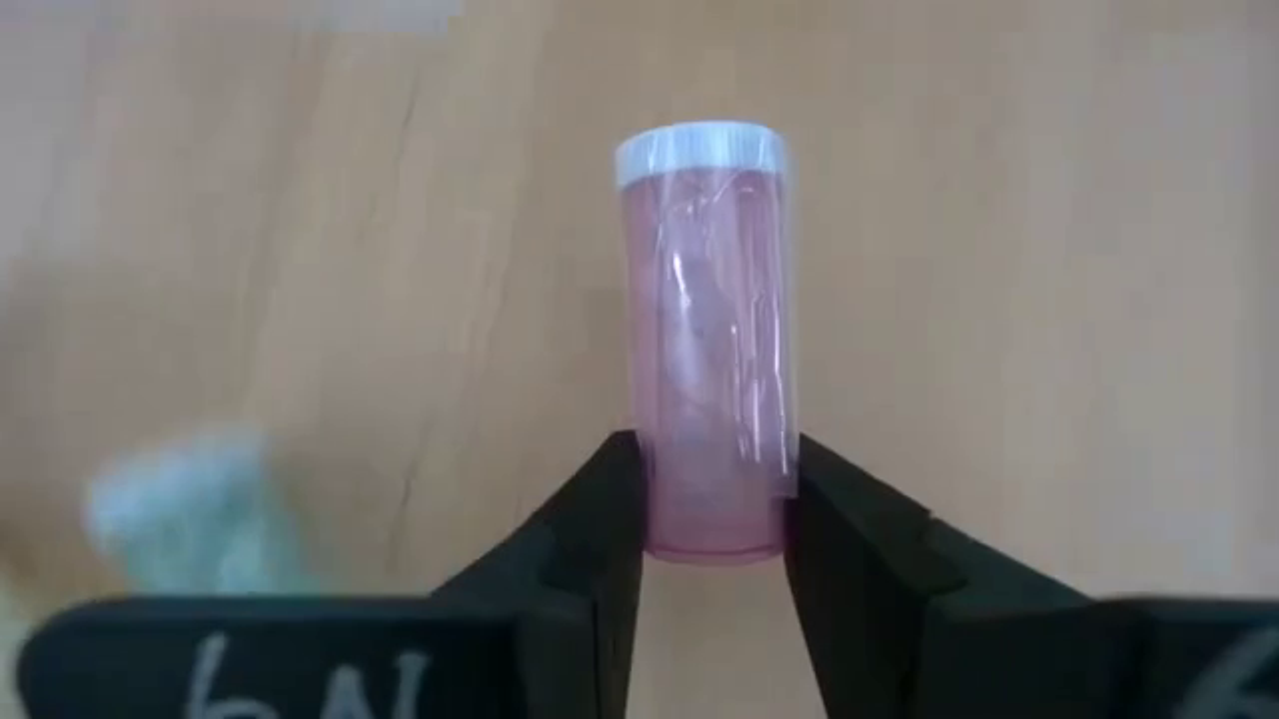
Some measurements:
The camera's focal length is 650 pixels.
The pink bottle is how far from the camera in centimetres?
9.1
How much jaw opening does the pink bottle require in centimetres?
2.3
